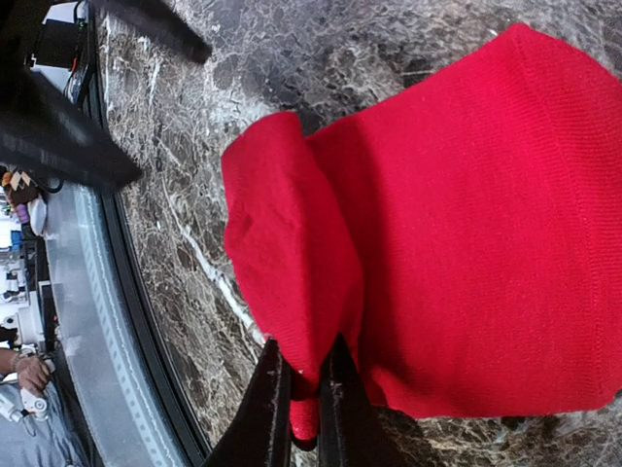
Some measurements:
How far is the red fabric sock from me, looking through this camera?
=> 6.7 cm
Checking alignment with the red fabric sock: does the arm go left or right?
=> right
